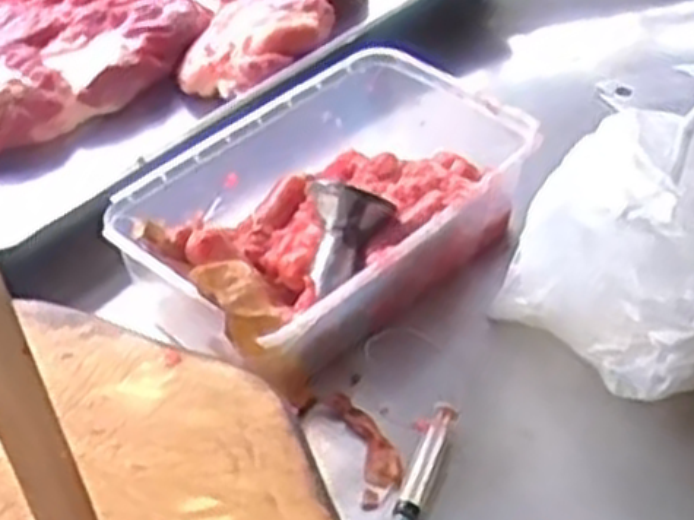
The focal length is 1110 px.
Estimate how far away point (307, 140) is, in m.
0.670
